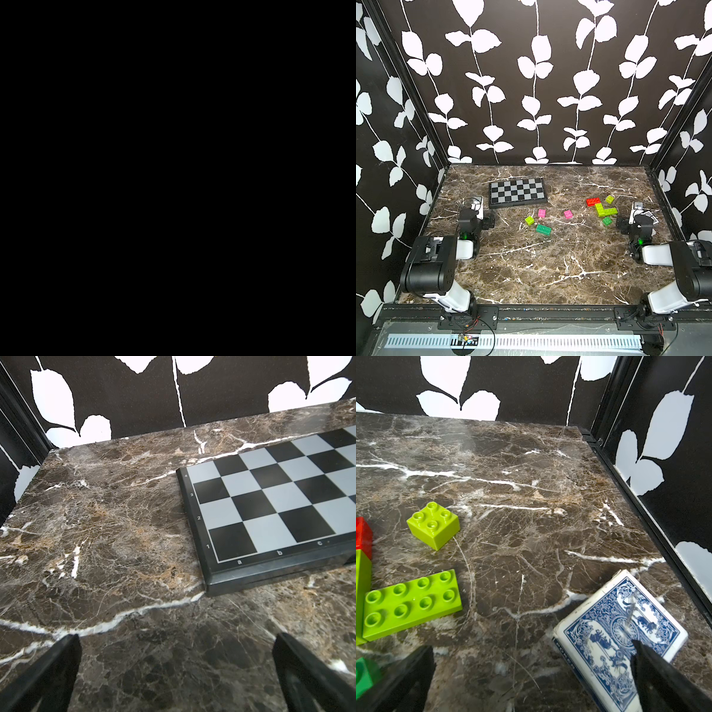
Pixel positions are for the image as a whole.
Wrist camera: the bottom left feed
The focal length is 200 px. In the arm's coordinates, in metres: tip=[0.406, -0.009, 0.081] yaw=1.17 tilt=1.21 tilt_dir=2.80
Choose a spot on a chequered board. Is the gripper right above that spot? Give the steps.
Chequered board: pixel (324, 486)
Going straight down, the gripper lands at: (187, 668)
Offset right in the image ≈ 0.140 m
Offset up in the image ≈ 0.126 m
Image right, in the arm's axes = (cos(yaw), sin(yaw)) = (cos(1.17), sin(1.17)) = (0.390, 0.921)
Image up, in the arm's axes = (-sin(yaw), cos(yaw)) = (-0.921, 0.390)
Move = offset right × image right + offset up × image up = 0.140 × (0.390, 0.921) + 0.126 × (-0.921, 0.390) = (-0.061, 0.178) m
New position = tip + move = (0.406, -0.009) + (-0.061, 0.178) = (0.345, 0.169) m
Distance to move = √((-0.061)² + 0.178²) = 0.188 m
Lined up (within 0.02 m)? 0.188 ≥ 0.02, so no
